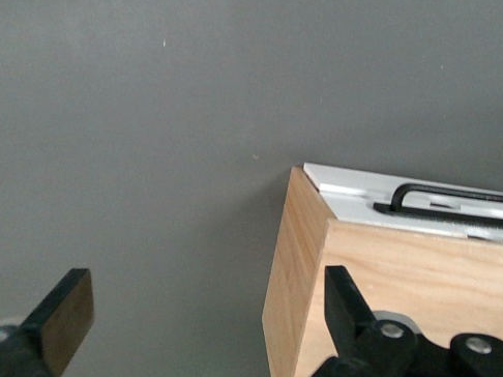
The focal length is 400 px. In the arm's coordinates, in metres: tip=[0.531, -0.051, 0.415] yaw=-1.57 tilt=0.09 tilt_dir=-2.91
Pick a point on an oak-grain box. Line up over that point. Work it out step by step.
Oak-grain box: at (418, 293)
Where the gripper would land: (221, 133)
Offset right in the image ≈ 0.198 m
Offset up in the image ≈ -0.137 m
Image right, in the arm's axes = (cos(yaw), sin(yaw)) = (cos(-1.57), sin(-1.57)) = (0.001, -1.000)
Image up, in the arm's axes = (-sin(yaw), cos(yaw)) = (1.000, 0.001)
Move = offset right × image right + offset up × image up = 0.198 × (0.001, -1.000) + (-0.137) × (1.000, 0.001) = (-0.137, -0.198) m
Target = tip + move = (0.531, -0.051) + (-0.137, -0.198) = (0.394, -0.249) m
Length of the move = √((-0.137)² + (-0.198)²) = 0.241 m
Lined up to begin with (within 0.02 m)? 0.241 ≥ 0.02, so no
